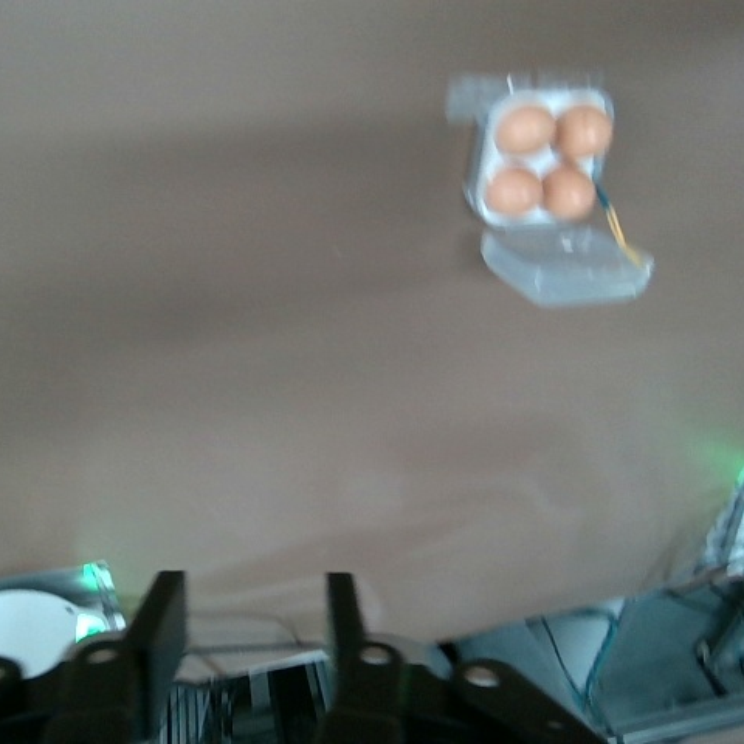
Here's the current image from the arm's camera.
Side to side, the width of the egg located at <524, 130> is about 0.045 m.
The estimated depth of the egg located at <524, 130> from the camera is 0.455 m.
